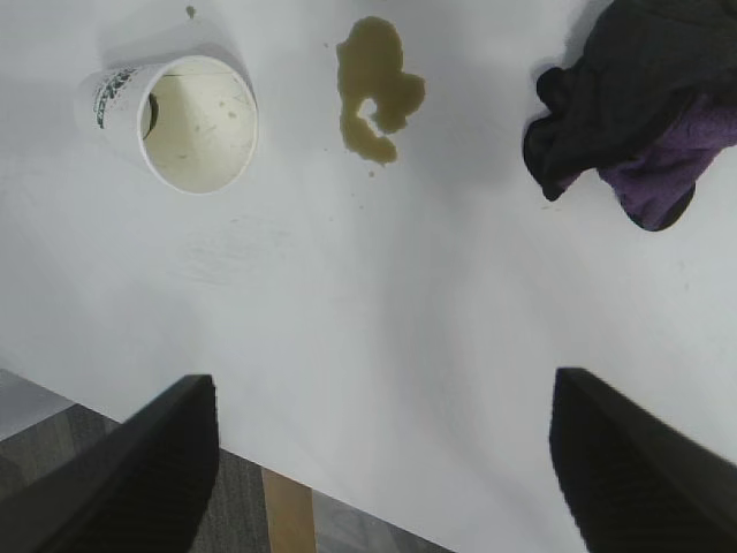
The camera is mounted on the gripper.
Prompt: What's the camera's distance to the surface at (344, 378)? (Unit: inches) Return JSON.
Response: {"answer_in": 16.5}

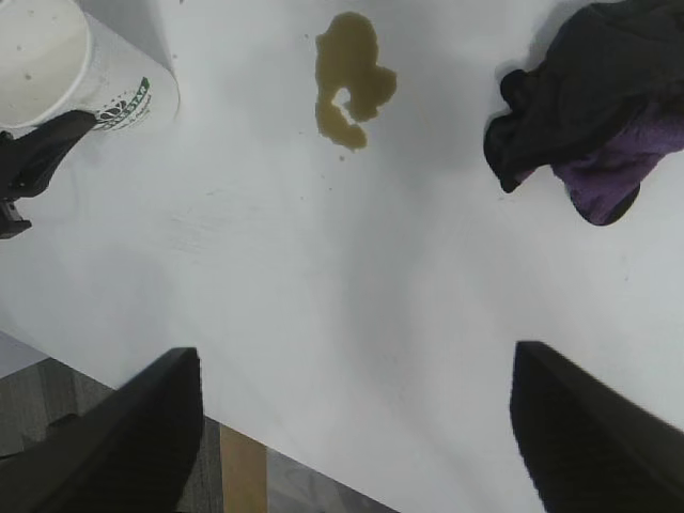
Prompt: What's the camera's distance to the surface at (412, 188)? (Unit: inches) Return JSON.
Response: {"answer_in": 13.6}

